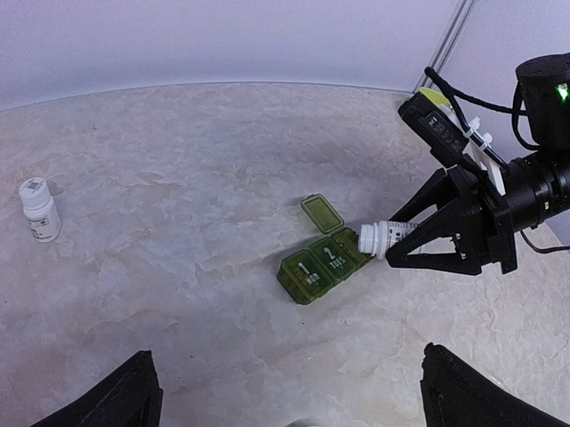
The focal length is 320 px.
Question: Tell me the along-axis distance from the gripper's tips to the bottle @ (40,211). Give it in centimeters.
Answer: approx. 11.5 cm

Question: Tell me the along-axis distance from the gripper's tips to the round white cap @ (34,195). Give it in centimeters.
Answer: approx. 11.3 cm

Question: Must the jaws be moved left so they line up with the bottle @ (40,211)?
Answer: yes

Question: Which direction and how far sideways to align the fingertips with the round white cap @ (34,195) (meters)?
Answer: 0.194 m left

